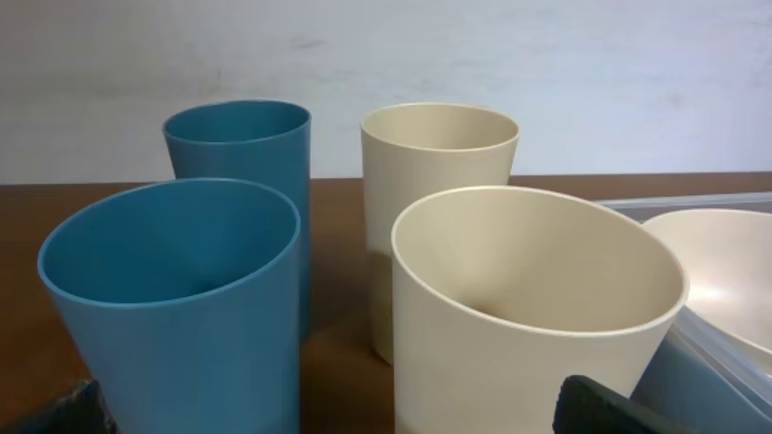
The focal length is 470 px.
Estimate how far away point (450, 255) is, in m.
0.198
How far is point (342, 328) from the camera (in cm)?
36.9
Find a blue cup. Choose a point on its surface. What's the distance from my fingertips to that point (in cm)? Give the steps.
Where the fingertips would meet: pixel (332, 403), depth ~ 9.5 cm
Blue cup: pixel (168, 263), depth ~ 20.9 cm
Forward = object depth - fingertip depth = 20.9 - 9.5 = 11.4 cm
Right of the fingertips ~ -7.4 cm
Down from the fingertips ~ -2.2 cm
Distance = sqrt(forward**2 + right**2 + down**2) = sqrt(11.4**2 + (-7.4)**2 + (-2.2)**2) = 13.8 cm
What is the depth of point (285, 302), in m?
0.158
